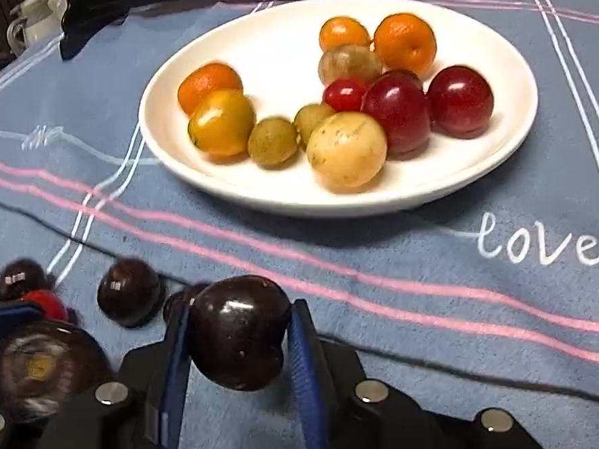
Which one is closer to the lens, the glossy dark plum near (239, 331) or the blue-clothed tabletop near (486, 375), in this image?
A) the glossy dark plum
B) the blue-clothed tabletop
Answer: A
How far do you reckon the pale yellow fruit near (346, 151) is from the white oval plate near (486, 50)?
A) 161 millimetres
B) 76 millimetres
Answer: A
The white oval plate near (486, 50) or the pale yellow fruit near (346, 151), which one's closer?
A) the white oval plate
B) the pale yellow fruit
Answer: B
What is the Euclidean distance between the glossy dark plum near (239, 331) and the blue-clothed tabletop near (486, 375)?
A) 56 millimetres
B) 100 millimetres
C) 31 millimetres
D) 17 millimetres
Answer: B
what is distance of the loose dark plums near (130, 290) to the camera
A) 112 millimetres
B) 71 millimetres
C) 44 millimetres
D) 178 millimetres
Answer: D
